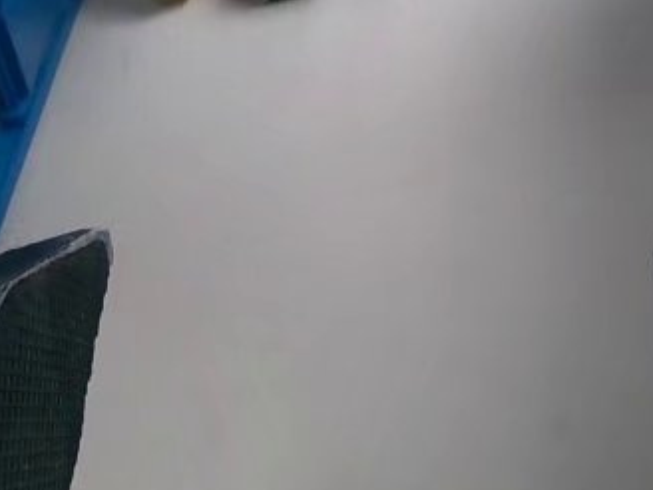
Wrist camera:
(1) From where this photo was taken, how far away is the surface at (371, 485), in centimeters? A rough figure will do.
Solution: 14 centimeters
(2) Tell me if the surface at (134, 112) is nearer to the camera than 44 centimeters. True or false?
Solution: True
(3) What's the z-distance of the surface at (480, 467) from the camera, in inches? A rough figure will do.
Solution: 6 inches
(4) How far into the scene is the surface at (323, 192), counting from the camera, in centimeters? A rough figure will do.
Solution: 19 centimeters
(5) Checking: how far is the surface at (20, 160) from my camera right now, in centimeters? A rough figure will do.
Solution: 20 centimeters
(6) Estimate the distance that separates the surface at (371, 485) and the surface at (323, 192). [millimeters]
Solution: 73 millimeters
